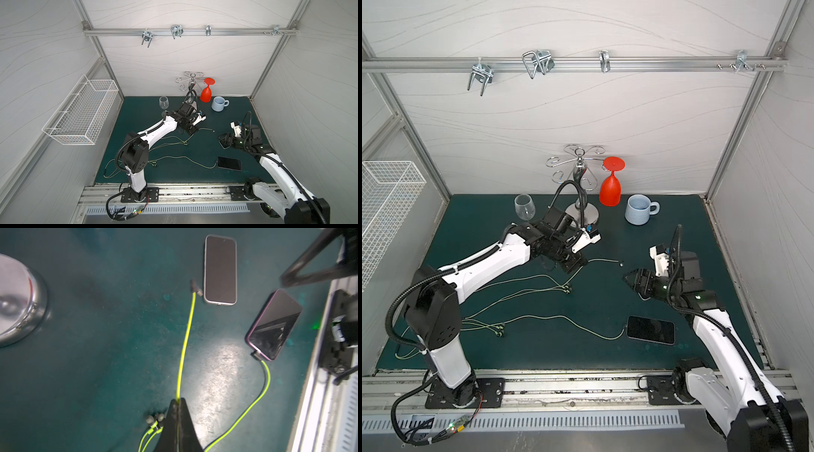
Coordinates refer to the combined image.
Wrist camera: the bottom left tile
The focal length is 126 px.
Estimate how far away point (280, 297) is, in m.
0.288
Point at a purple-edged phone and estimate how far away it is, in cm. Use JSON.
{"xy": [275, 325], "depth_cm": 27.3}
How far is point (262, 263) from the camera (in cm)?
30.1
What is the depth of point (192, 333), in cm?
25.0
